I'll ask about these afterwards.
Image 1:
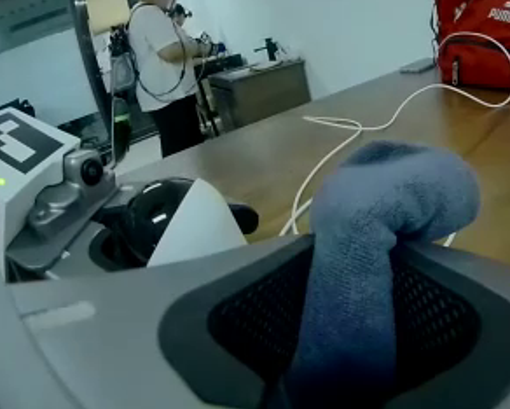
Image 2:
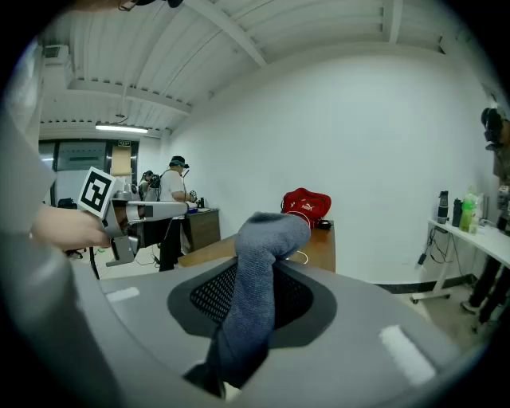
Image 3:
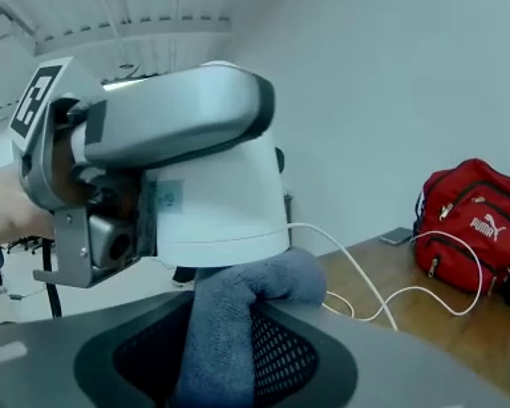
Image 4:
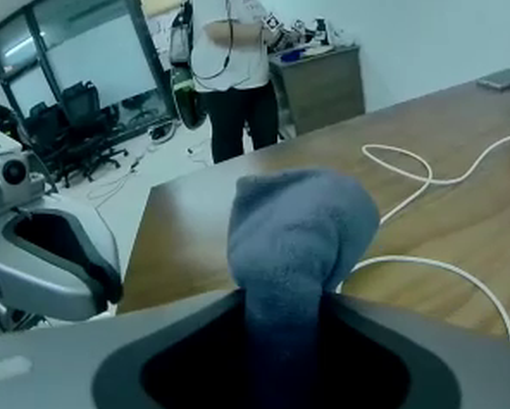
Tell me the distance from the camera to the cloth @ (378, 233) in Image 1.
8.8 centimetres.

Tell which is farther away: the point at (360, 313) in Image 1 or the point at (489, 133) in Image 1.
The point at (489, 133) in Image 1.

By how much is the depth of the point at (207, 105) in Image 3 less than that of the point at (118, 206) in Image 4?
236.1 centimetres.

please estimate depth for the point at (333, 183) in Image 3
118.7 centimetres.

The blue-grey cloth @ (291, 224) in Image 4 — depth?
10.1 centimetres.

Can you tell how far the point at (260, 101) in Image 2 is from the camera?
121.8 centimetres.

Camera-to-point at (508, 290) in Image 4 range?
16.1 centimetres.

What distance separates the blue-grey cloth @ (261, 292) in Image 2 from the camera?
8.0 centimetres.

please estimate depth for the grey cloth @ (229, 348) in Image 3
6.7 centimetres.

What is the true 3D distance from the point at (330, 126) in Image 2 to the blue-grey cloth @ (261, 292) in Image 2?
126.6 centimetres.

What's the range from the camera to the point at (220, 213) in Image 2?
177.0 centimetres.

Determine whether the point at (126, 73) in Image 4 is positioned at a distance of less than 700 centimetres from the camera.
Yes.

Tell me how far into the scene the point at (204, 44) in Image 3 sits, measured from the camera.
248.3 centimetres.

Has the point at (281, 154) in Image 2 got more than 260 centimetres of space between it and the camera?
No.

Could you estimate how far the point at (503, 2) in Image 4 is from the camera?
39.2 centimetres.

